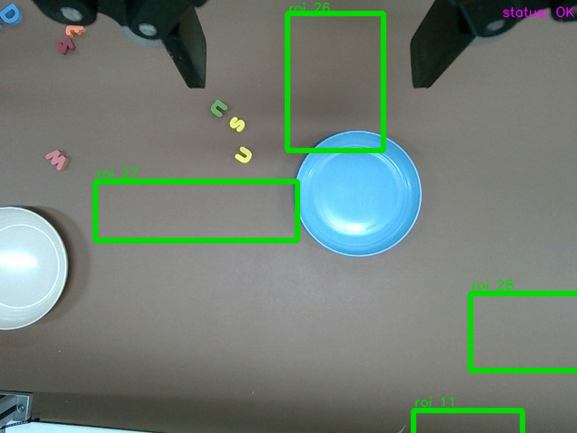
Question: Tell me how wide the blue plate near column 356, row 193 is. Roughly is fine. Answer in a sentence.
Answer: The breadth of the blue plate near column 356, row 193 is about 20 centimetres.

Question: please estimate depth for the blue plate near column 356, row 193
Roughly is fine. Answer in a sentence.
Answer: Looking through the camera, the blue plate near column 356, row 193 is about 57 centimetres away.

